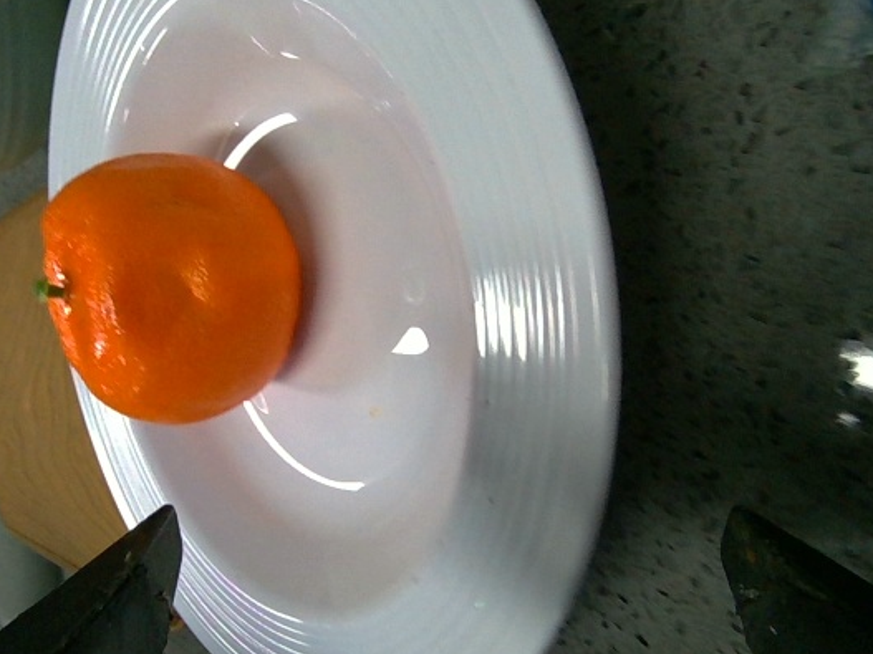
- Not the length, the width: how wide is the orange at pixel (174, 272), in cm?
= 6.2
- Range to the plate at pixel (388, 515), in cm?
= 16.9
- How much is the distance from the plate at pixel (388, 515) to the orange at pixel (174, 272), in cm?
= 7.9
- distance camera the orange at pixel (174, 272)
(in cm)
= 15.2
